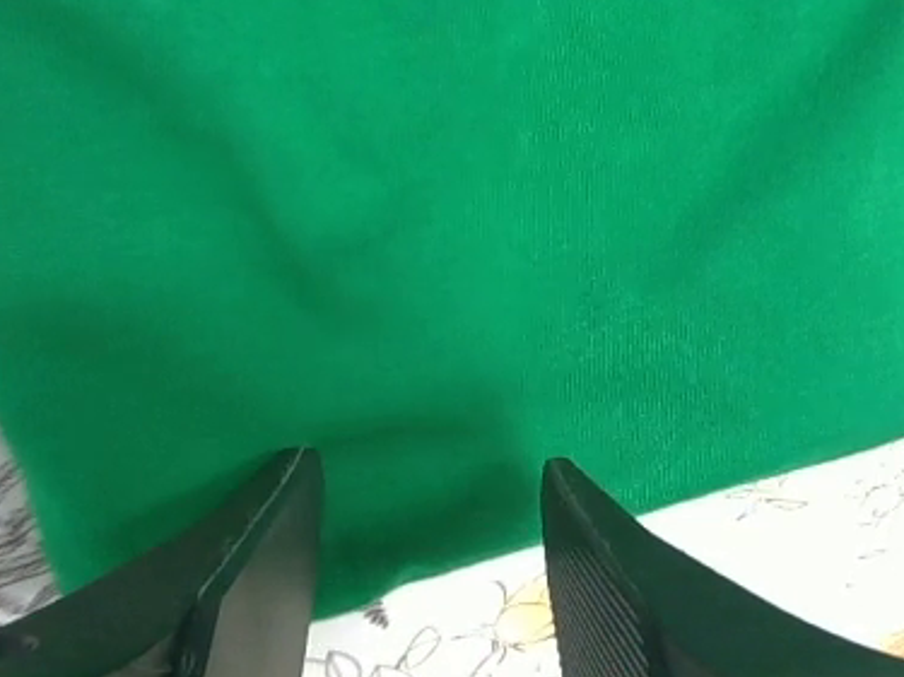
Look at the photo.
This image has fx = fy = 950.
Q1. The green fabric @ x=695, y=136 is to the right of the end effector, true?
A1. Yep.

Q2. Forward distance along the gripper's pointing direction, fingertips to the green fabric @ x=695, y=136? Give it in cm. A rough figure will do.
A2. 5

